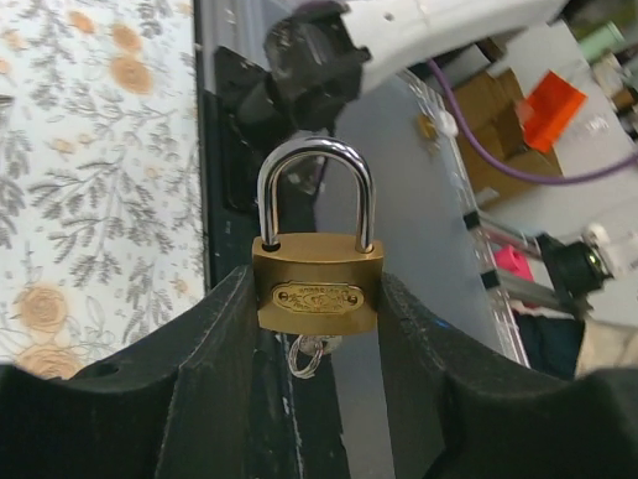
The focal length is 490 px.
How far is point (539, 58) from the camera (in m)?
2.404
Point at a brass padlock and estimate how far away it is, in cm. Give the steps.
Pixel: (315, 279)
Edge pixels: (317, 136), (317, 334)
Size in the image = 334 − 136 = 198 px
True size ≈ 5.6 cm
Distance from the camera = focal length × true size / size in the image = 490 × 5.6 / 198 = 13.9 cm
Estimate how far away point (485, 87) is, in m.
2.262
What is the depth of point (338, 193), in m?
0.573
